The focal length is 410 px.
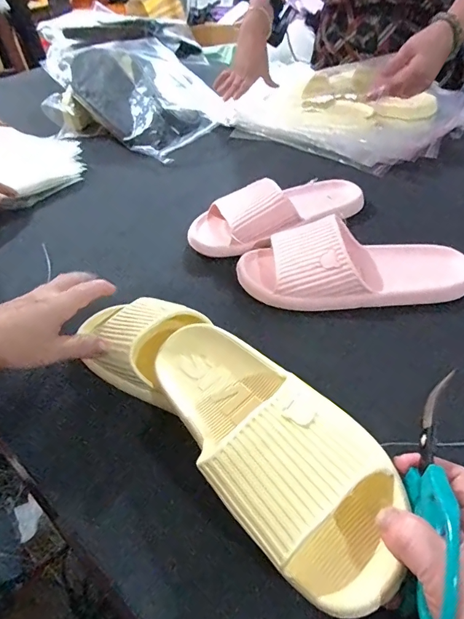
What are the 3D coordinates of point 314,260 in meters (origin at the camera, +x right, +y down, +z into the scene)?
(0.092, -0.054, 0.452)

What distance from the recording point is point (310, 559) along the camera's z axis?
0.249 metres

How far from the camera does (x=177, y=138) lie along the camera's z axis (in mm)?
786

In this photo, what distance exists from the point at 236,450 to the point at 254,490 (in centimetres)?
2.5

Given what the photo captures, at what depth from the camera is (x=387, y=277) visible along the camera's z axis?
472mm

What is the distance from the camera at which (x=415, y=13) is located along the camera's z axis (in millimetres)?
815

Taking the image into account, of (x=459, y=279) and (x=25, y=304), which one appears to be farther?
(x=459, y=279)

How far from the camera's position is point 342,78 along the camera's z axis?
33.16 inches

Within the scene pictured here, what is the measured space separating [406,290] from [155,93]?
2.155 feet

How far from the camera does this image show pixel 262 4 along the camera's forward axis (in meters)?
0.919

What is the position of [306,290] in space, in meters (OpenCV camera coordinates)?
(0.083, -0.021, 0.452)

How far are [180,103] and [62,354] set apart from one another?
2.176 ft

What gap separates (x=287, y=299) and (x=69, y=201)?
448mm

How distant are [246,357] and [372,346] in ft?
0.546

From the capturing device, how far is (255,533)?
9.43 inches

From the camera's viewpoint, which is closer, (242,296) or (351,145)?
(242,296)

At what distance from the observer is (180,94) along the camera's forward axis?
84.4 centimetres

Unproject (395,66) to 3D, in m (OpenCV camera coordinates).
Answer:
(0.255, -0.377, 0.643)

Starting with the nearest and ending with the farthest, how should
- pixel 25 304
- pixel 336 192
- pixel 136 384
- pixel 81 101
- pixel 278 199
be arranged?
1. pixel 25 304
2. pixel 136 384
3. pixel 278 199
4. pixel 336 192
5. pixel 81 101

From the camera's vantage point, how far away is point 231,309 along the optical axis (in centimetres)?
49.1

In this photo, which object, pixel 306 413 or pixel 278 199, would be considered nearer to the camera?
pixel 306 413

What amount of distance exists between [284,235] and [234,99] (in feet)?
1.781

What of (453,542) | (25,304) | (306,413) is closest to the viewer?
(453,542)
